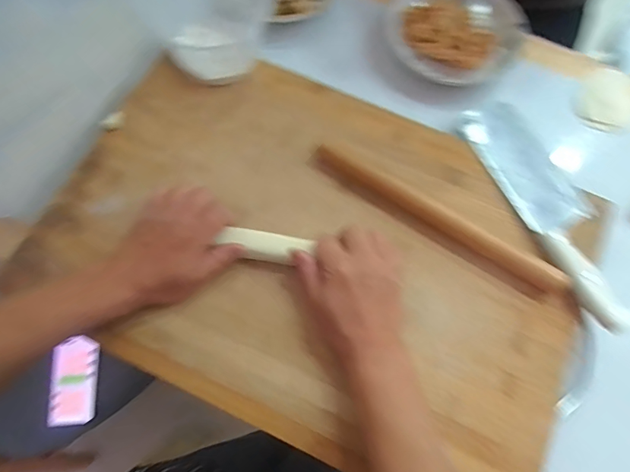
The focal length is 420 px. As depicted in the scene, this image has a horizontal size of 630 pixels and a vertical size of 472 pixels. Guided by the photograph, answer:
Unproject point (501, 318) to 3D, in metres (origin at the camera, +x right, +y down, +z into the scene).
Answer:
(0.193, 0.086, 0.432)

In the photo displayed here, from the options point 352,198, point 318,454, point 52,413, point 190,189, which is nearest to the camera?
point 318,454

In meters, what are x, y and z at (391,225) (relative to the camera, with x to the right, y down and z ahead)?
(0.085, -0.011, 0.471)

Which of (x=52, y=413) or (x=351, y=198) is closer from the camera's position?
(x=351, y=198)

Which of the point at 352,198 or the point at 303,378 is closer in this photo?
the point at 303,378

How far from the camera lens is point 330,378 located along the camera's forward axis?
40.5cm

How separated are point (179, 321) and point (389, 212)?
25.4 cm

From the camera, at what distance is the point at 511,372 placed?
0.41m

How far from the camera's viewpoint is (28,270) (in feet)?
1.42

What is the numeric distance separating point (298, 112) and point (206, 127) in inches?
4.30

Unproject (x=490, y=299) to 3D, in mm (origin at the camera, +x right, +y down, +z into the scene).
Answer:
(184, 68, 438)

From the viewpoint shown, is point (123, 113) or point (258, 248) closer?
point (258, 248)

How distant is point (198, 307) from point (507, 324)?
0.32m

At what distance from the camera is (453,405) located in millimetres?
396

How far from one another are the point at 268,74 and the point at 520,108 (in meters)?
0.33

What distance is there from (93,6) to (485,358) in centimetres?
65.3

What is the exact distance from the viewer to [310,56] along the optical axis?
58.4 centimetres

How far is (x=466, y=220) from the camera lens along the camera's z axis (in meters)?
0.47

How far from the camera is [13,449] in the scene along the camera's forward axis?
2.292 feet

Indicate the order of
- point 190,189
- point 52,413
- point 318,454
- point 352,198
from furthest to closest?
point 52,413 → point 352,198 → point 190,189 → point 318,454

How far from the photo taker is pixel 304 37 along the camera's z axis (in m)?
0.58

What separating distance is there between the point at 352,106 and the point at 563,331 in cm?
34.5

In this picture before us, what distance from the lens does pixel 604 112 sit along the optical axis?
551mm
